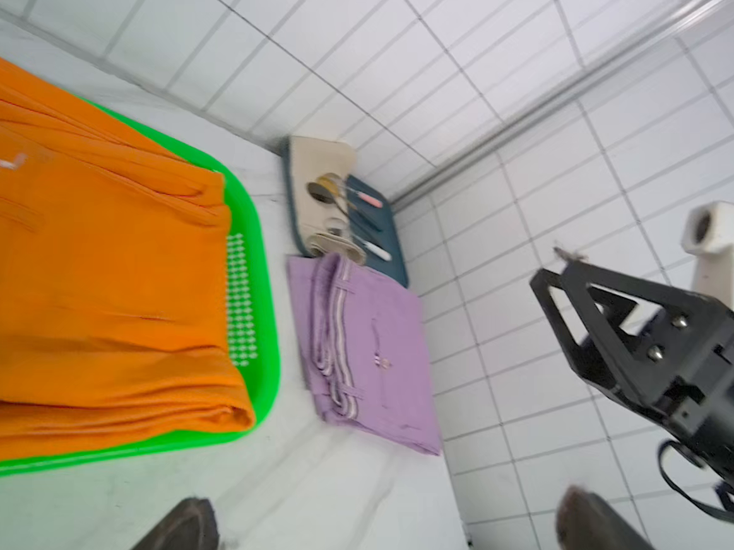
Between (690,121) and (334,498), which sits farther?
(690,121)

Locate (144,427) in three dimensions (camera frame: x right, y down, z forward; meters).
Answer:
(-0.148, 0.096, 0.284)

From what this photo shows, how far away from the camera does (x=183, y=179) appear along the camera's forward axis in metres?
0.378

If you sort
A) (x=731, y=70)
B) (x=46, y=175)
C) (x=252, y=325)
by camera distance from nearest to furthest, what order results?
(x=46, y=175), (x=252, y=325), (x=731, y=70)

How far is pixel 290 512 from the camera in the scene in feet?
1.552

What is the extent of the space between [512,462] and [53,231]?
74.0 centimetres

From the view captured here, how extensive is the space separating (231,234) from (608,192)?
0.639 m

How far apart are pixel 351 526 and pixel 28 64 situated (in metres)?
0.600

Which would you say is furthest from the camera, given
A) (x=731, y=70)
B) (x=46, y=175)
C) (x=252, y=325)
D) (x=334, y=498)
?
(x=731, y=70)

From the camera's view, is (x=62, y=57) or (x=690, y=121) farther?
(x=690, y=121)

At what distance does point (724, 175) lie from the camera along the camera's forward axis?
0.633 m

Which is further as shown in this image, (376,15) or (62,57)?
(376,15)

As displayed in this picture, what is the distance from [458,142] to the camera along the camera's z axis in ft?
2.811

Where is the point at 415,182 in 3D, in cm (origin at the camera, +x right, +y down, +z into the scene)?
(10.9, -19.2, 93.8)

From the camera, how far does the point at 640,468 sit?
2.112 ft

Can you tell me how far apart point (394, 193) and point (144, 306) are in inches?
27.29

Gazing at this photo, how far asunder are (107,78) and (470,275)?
0.663 meters

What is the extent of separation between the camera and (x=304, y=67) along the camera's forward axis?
593mm

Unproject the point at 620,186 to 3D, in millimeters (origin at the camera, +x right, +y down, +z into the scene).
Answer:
(432, -141, 721)

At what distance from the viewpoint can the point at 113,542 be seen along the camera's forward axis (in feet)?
1.102

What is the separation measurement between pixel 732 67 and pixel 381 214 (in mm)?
614

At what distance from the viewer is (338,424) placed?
57.2 centimetres

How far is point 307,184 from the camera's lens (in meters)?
0.683
